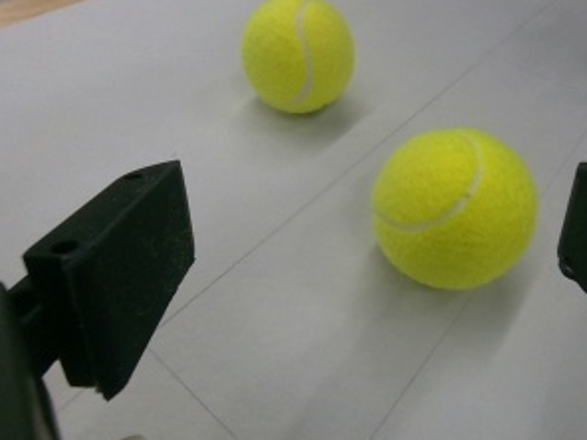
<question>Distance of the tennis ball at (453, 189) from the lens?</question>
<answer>approximately 0.150 m</answer>
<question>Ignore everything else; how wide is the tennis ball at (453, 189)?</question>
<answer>approximately 0.061 m</answer>
